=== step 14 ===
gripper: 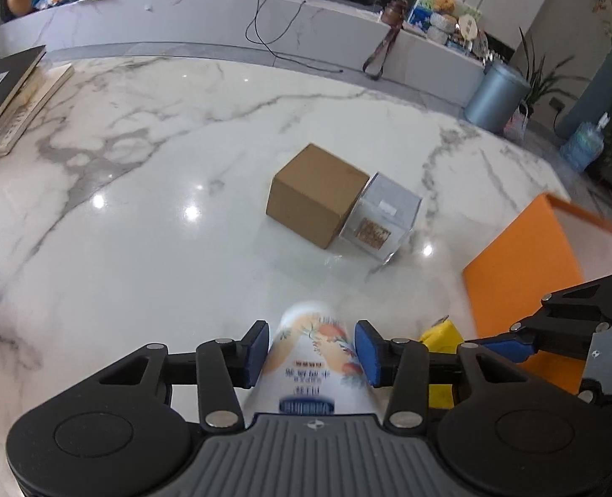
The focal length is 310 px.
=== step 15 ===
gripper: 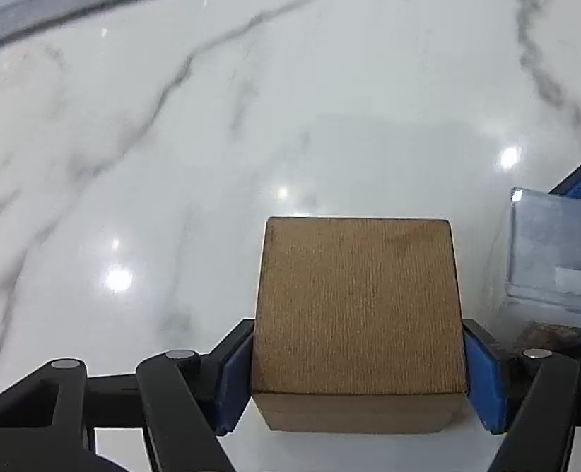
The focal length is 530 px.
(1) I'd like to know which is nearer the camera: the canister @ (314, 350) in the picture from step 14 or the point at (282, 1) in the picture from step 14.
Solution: The canister @ (314, 350) in the picture from step 14.
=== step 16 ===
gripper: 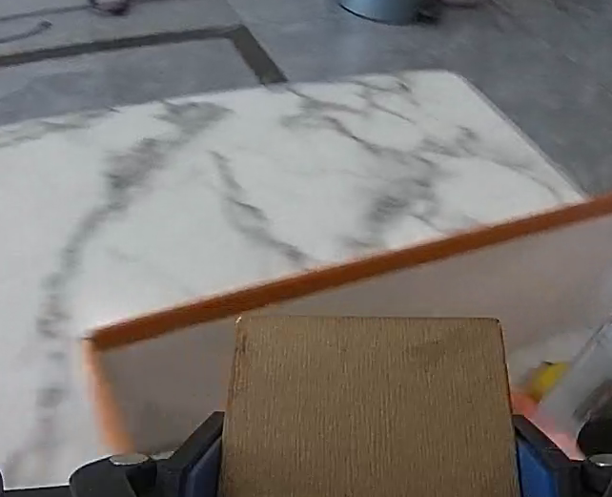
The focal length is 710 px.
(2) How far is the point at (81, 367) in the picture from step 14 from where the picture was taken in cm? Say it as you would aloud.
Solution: Sixteen centimetres.
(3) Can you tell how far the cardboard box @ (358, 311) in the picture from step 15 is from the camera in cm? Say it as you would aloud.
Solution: Fourteen centimetres.
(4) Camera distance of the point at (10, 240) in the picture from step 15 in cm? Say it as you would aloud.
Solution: Twenty-four centimetres.
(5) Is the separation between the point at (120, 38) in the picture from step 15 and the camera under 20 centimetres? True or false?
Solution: False.
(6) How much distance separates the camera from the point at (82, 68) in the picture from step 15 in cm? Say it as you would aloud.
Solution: Thirty-three centimetres.
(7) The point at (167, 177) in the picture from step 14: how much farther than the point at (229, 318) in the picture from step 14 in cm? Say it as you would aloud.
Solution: Five centimetres.
